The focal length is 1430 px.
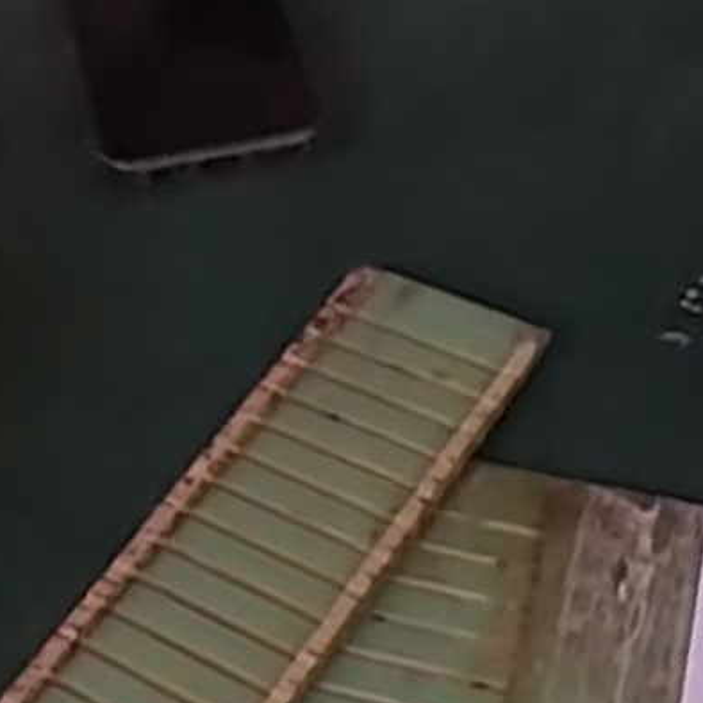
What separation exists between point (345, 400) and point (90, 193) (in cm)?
11.8

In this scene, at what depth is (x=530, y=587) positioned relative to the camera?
0.373m

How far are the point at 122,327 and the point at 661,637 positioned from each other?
0.177 meters

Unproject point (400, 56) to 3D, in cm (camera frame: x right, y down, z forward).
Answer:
(1.6, -10.2, 51.9)

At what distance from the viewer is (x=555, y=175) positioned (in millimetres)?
484

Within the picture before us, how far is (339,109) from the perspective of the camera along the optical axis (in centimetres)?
49.7

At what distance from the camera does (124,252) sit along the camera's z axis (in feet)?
1.470

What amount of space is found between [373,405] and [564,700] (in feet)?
0.336

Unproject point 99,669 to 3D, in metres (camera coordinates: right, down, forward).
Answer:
(-0.064, 0.080, 0.352)

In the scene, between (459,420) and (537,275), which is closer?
(459,420)

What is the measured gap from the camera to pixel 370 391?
1.355ft

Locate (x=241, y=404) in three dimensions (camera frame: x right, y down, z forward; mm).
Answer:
(-31, 15, 409)

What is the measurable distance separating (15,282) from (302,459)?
0.107 m

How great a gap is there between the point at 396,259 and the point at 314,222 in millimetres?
29

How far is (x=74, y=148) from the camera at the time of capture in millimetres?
476

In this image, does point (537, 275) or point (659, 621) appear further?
point (537, 275)

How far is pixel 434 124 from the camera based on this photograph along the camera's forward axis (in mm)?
497

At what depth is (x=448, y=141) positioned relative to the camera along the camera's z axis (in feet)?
1.611

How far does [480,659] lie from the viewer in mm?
359

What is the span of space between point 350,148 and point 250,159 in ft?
0.108
